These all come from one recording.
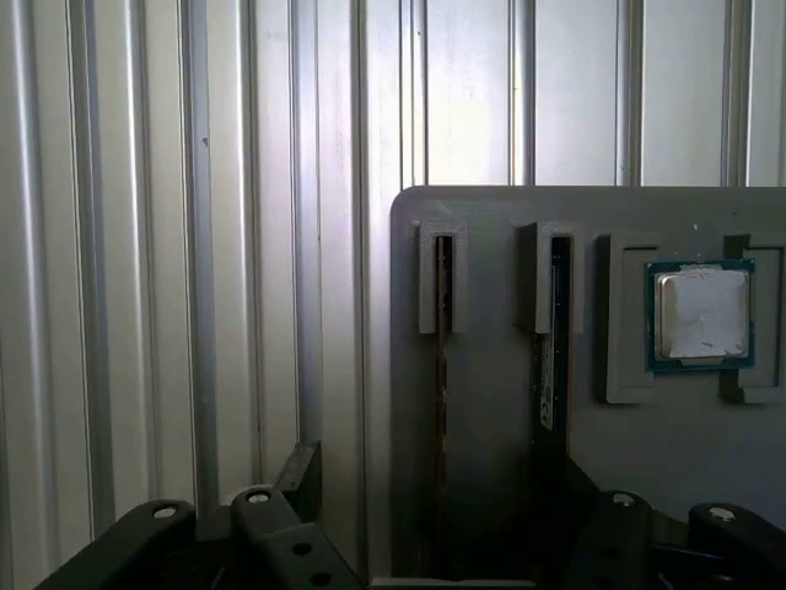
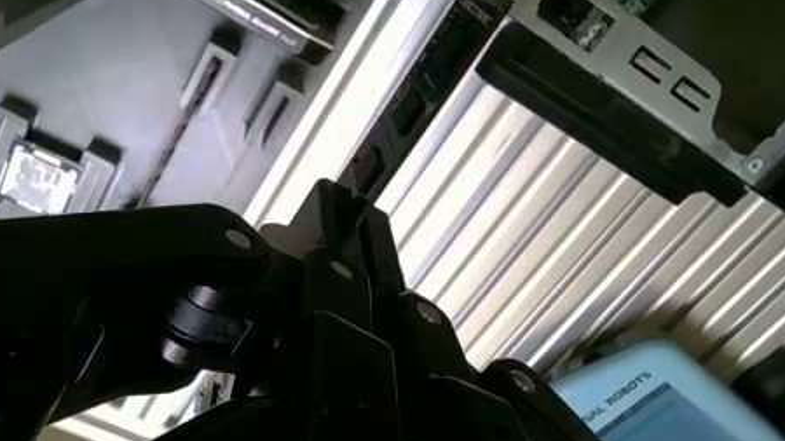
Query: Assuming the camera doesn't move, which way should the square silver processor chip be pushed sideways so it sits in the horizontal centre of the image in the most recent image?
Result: right
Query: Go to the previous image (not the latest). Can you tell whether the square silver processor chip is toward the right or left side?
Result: right
